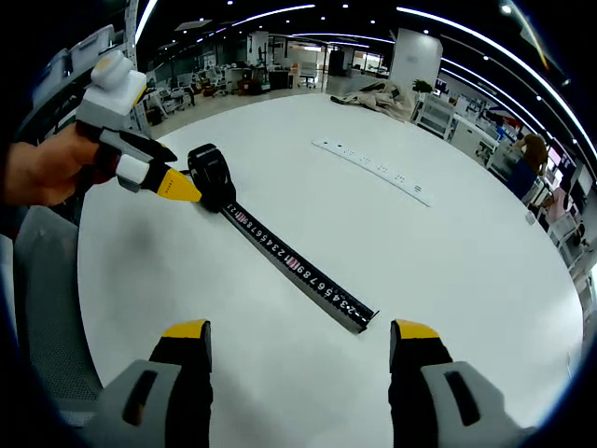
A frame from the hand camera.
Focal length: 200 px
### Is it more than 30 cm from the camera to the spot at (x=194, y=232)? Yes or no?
No

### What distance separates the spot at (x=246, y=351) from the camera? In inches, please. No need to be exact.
6 in

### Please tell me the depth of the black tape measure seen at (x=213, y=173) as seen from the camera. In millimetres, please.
235 mm

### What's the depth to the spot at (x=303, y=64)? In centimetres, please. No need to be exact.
408 cm

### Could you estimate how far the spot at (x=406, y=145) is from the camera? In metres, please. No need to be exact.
0.50 m

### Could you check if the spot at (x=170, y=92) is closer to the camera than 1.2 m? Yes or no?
No

